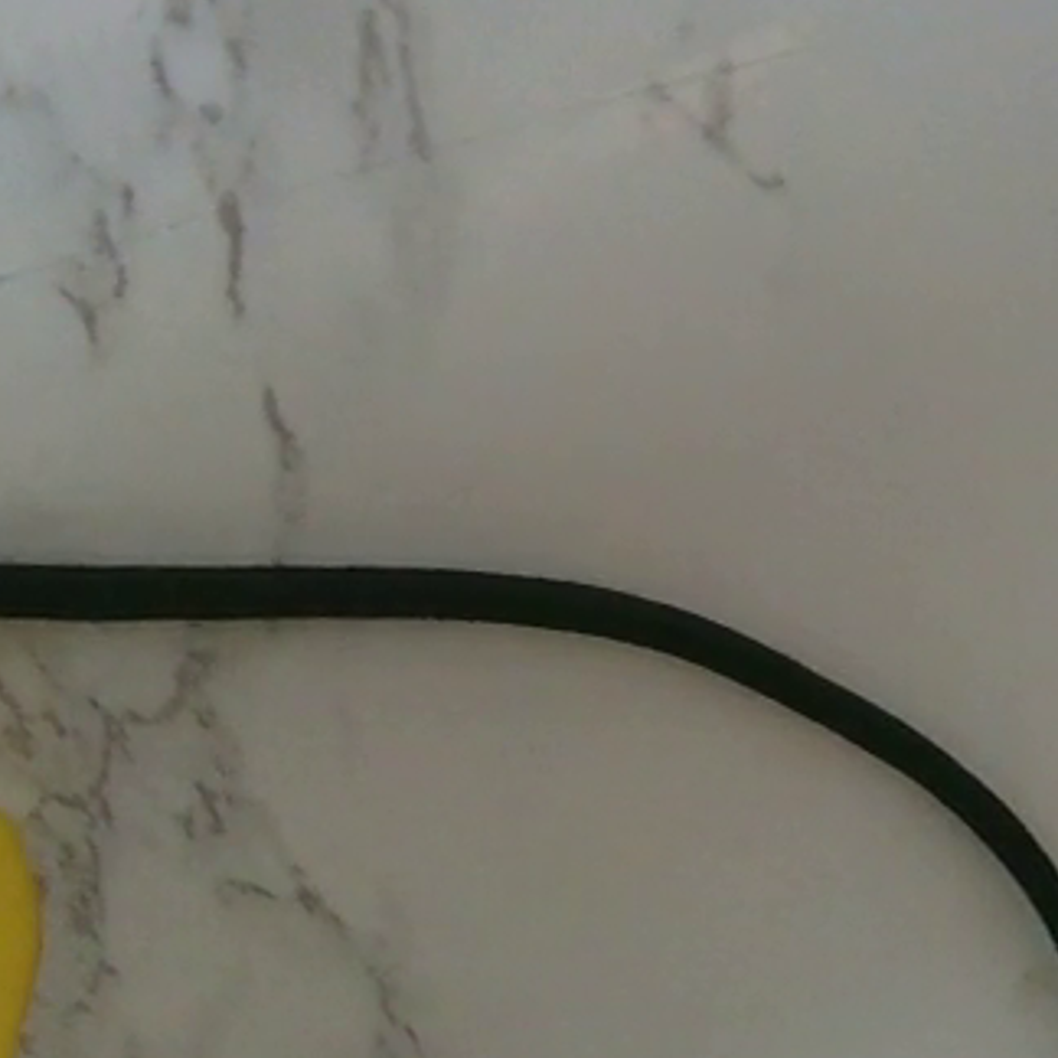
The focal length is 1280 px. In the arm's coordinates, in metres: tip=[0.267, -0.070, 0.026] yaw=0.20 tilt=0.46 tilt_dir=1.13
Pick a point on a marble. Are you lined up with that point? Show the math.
Marble: pixel (883, 122)
Spot straight below the gripper: (506, 782)
Gap right in the picture ~ 0.034 m
Gap up in the picture ~ 0.058 m
Picture right, in the arm's axes = (cos(yaw), sin(yaw)) = (cos(0.20), sin(0.20)) = (0.980, 0.199)
Picture up, in the arm's axes = (-sin(yaw), cos(yaw)) = (-0.199, 0.980)
Move = gap right * picture right + gap up * picture up = 0.034 * (0.980, 0.199) + 0.058 * (-0.199, 0.980) = (0.022, 0.064) m
Goal = tip + move = (0.267, -0.070) + (0.022, 0.064) = (0.289, -0.006) m
Distance to move = sqrt(0.022**2 + 0.064**2) = 0.068 m
Lined up (within 0.02 m)? 0.068 >= 0.02, so no
